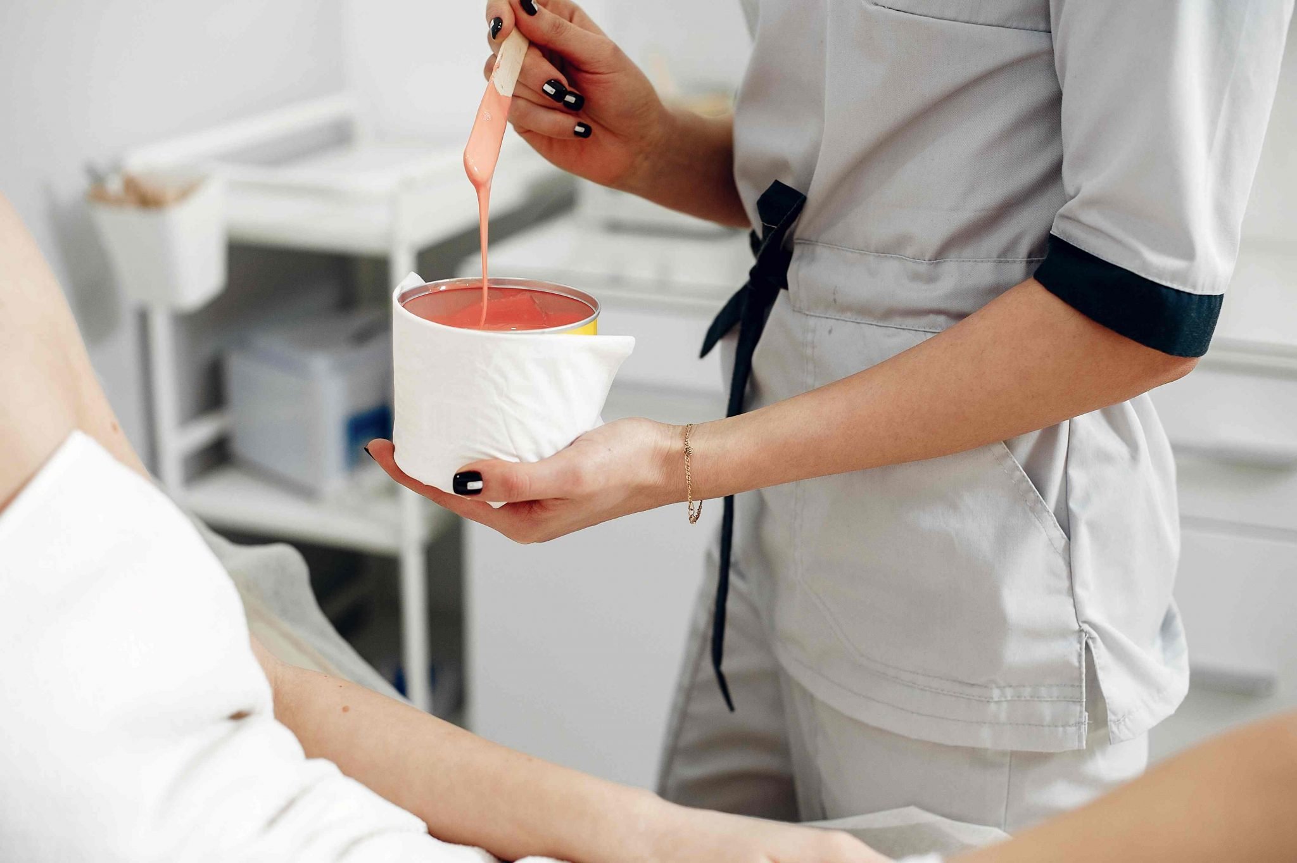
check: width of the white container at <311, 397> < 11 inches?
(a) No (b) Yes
b

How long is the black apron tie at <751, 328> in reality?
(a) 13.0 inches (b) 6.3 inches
a

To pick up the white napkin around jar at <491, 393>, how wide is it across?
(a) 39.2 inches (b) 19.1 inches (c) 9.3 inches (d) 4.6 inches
d

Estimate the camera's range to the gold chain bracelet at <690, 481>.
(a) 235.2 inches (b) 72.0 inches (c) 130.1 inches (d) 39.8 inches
d

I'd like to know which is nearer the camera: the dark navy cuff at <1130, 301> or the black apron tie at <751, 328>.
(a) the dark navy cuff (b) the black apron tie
a

